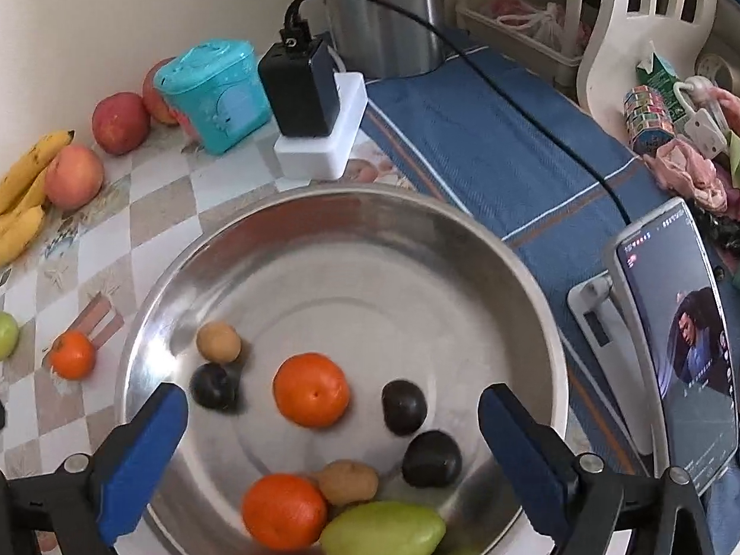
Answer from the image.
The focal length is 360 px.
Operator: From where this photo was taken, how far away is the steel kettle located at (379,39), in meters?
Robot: 0.294 m
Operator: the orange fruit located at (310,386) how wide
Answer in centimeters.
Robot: 3.7 cm
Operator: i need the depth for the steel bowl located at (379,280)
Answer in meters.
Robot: 0.214 m
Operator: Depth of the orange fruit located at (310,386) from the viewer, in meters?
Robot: 0.162 m
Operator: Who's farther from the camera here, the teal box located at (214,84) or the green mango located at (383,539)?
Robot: the teal box
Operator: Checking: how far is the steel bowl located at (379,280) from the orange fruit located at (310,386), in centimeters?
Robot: 8.1 cm
